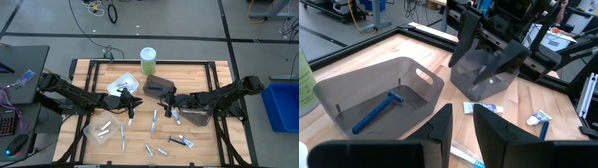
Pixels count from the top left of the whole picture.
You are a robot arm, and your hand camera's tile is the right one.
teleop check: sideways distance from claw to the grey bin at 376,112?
0.159 m left, more or less.
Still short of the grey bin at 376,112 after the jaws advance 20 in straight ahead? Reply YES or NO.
NO
